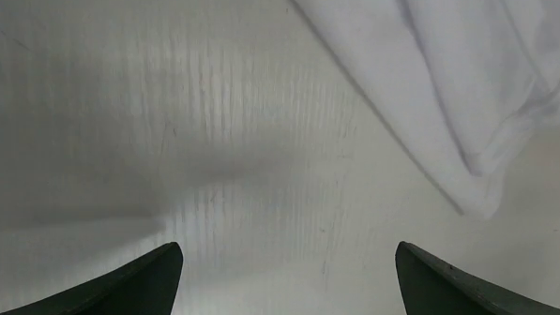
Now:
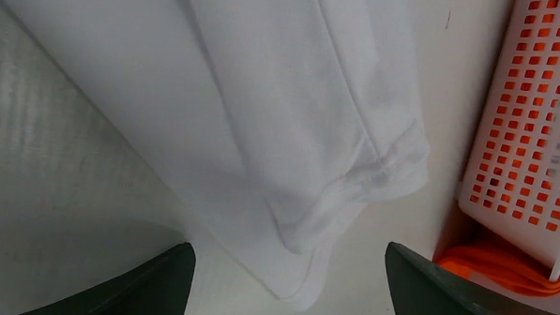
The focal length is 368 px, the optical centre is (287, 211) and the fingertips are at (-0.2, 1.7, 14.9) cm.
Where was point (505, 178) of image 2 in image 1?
out of view
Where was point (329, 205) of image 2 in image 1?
[505, 137]
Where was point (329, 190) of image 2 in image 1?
[505, 125]
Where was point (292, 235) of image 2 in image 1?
[475, 163]
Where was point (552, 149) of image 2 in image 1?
out of view
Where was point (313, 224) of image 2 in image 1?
[492, 153]
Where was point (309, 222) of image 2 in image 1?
[488, 152]
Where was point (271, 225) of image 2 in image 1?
[459, 156]
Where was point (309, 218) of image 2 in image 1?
[488, 149]
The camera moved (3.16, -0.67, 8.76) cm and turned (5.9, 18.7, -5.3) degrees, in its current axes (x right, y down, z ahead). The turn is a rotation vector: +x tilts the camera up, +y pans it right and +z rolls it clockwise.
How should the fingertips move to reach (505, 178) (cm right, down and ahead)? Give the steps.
In image 1: out of view, so can't triangulate
Estimated depth ~ 30.2 cm
Right of the camera ~ 18.2 cm
Down from the camera ~ -2.8 cm
From the fingertips = (right, down, depth) - fingertips = (18.2, -2.8, 30.2) - (-0.2, 1.7, 14.9) = (18.4, -4.5, 15.3) cm
Would the fingertips close on that exact spot? no
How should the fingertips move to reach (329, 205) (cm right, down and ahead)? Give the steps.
In image 1: (505, 137)
Lens distortion: too large to triangulate
Estimated depth ~ 19.5 cm
Right of the camera = (x - centre x) * depth / focal length = (329 - 287) * 19.5 / 368 = 2.2 cm
Down from the camera = (y - centre y) * depth / focal length = (205 - 211) * 19.5 / 368 = -0.3 cm
From the fingertips = (right, down, depth) - fingertips = (2.2, -0.3, 19.5) - (-0.2, 1.7, 14.9) = (2.4, -2.0, 4.6) cm
Would the fingertips close on that exact spot? no
